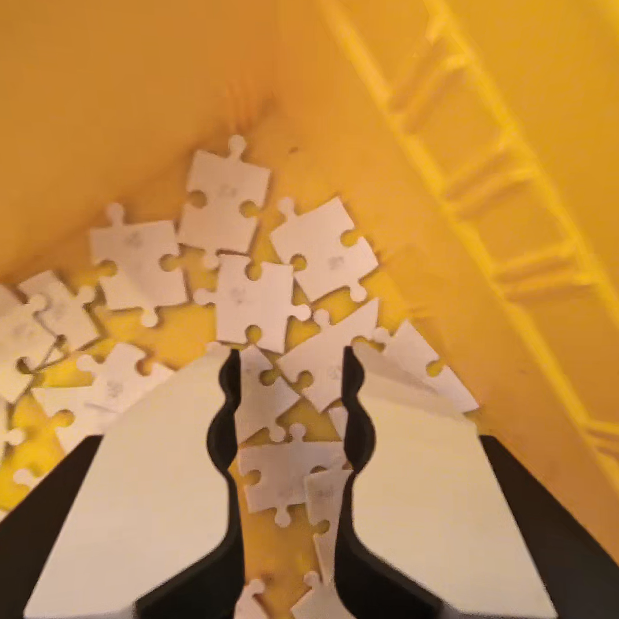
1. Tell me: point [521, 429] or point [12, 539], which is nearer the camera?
point [12, 539]
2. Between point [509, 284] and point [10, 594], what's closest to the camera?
point [10, 594]
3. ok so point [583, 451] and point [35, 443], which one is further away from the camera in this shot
point [35, 443]
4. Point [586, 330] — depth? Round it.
10 centimetres
